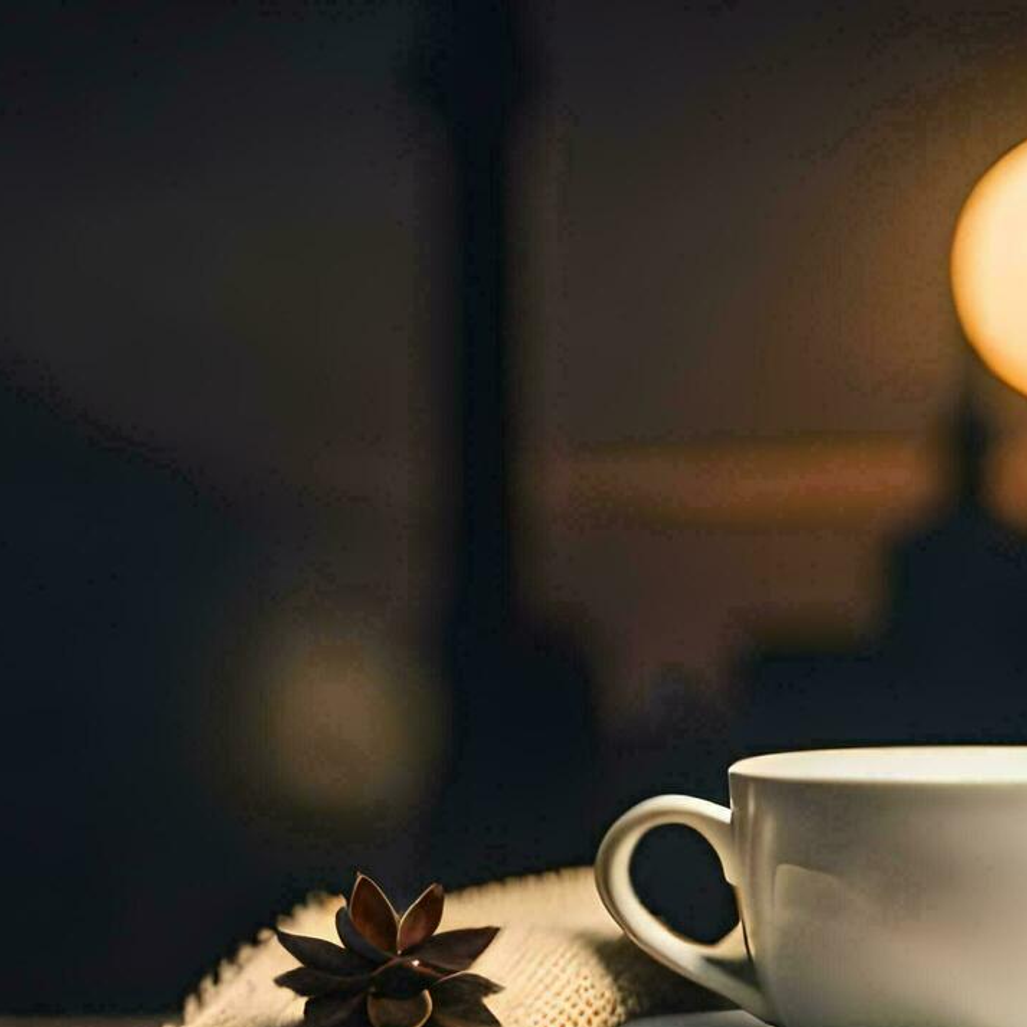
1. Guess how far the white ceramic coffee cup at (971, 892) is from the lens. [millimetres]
727 mm
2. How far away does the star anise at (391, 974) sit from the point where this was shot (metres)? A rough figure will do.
0.76 m
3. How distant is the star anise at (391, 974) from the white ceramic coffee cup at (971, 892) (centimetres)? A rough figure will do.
13 cm
